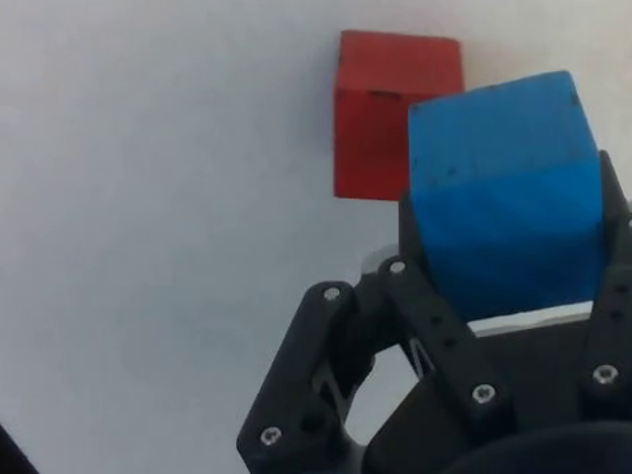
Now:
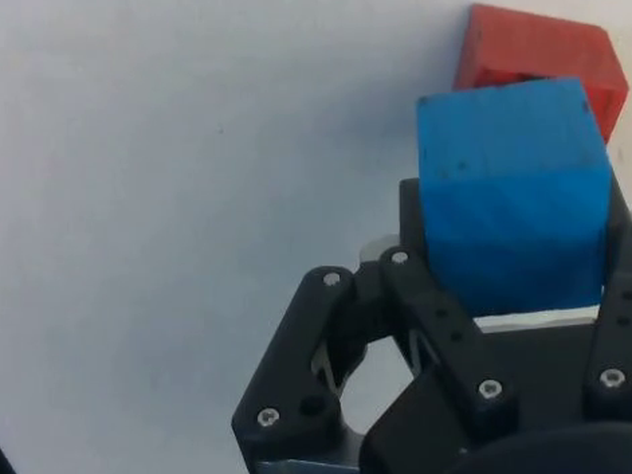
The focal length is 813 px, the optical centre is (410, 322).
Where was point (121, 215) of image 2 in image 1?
[94, 256]
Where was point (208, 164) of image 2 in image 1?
[160, 207]
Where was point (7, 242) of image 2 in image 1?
[4, 286]
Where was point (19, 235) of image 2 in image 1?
[13, 279]
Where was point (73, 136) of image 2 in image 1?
[44, 193]
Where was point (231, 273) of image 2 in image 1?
[195, 297]
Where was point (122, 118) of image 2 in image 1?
[83, 175]
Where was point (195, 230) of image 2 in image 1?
[158, 263]
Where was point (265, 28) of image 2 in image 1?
[187, 92]
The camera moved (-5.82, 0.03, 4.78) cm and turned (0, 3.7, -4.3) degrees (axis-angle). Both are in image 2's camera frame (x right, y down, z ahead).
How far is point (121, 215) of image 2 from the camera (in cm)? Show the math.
Same point in image 1: (94, 256)
Lens distortion: small
With the camera's turn undone = (94, 256) rotated by (0, -3.7, 4.3) degrees = (38, 228)
Shift in x = 38 - 121 = -83 px
Pixels from centre = 38 - 410 = -372 px
Depth = (focal length * move right - pixels from centre * move ahead) / shift = (813 * (-5.82) - (-372) * 4.78) / (-83) = (-4731.66 - (-1778.16)) / (-83) = -2953.5 / (-83) = 35.6 cm
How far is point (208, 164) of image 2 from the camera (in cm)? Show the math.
Same point in image 1: (160, 207)
Lens distortion: small
With the camera's turn undone = (160, 207) rotated by (0, -3.7, 4.3) degrees = (111, 184)
Shift in x = 111 - 208 = -97 px
Pixels from centre = 111 - 410 = -299 px
Depth = (focal length * move right - pixels from centre * move ahead) / shift = (813 * (-5.82) - (-299) * 4.78) / (-97) = (-4731.66 - (-1429.22)) / (-97) = -3302.44 / (-97) = 34.0 cm
